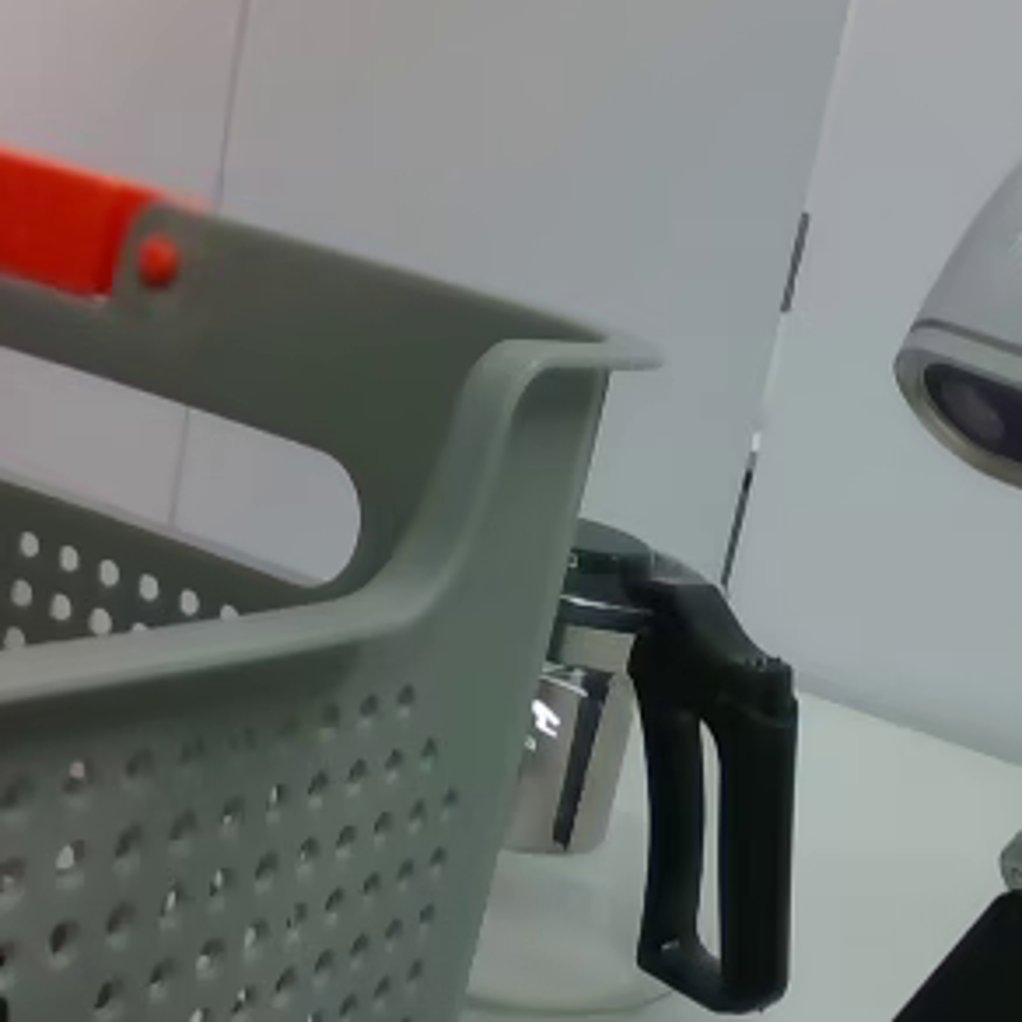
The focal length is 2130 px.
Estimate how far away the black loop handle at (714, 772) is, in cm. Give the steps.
True size ≈ 10.9 cm
Edges: (714, 589), (714, 1009)
Apparent size = 1009 − 589 = 420 px
Distance = focal length × true size / apparent size = 2130 × 10.9 / 420 = 55.3 cm
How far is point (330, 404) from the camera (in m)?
0.404
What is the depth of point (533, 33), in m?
0.723
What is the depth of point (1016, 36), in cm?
89.0
